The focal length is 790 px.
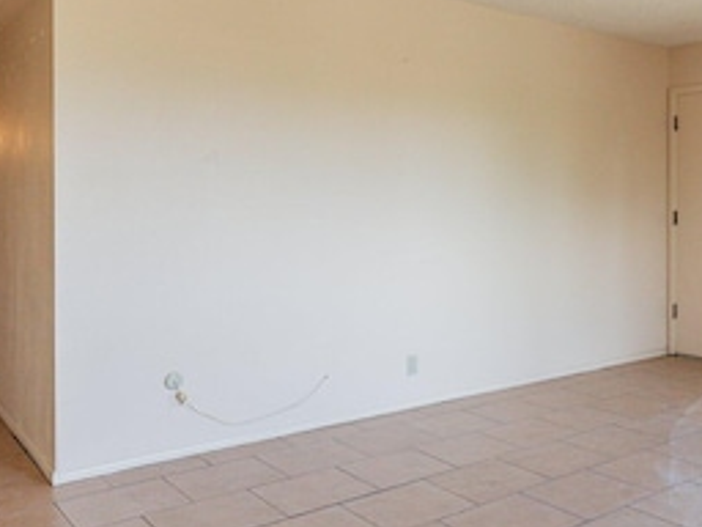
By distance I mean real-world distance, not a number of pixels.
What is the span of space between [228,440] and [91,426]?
0.66m

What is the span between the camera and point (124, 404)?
4.19 meters

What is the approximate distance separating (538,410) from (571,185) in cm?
178

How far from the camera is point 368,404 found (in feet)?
16.0

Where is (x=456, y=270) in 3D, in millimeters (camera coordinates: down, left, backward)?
(39, -716, -5177)

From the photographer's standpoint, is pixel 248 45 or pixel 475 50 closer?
pixel 248 45

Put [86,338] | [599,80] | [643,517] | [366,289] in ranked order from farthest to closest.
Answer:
[599,80] → [366,289] → [86,338] → [643,517]

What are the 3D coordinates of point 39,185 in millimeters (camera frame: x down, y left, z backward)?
(-392, 1403, -4246)

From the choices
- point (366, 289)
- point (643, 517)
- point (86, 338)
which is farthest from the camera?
point (366, 289)

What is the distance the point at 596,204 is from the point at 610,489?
9.48ft

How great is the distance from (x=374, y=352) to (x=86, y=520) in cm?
181

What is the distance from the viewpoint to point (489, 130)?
523 centimetres

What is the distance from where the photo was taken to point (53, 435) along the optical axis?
4.08m

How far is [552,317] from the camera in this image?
5638 mm

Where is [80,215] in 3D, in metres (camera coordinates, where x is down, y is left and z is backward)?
(-0.24, 1.16, -4.02)

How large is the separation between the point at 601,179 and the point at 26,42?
378cm

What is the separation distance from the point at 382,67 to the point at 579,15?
155 centimetres

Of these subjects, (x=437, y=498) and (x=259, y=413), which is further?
(x=259, y=413)

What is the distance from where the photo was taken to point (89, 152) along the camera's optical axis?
4.01m

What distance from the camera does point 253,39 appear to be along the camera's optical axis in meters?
4.36

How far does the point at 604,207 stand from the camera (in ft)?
19.2

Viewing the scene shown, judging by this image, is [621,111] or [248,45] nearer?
[248,45]

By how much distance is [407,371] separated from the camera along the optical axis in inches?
198
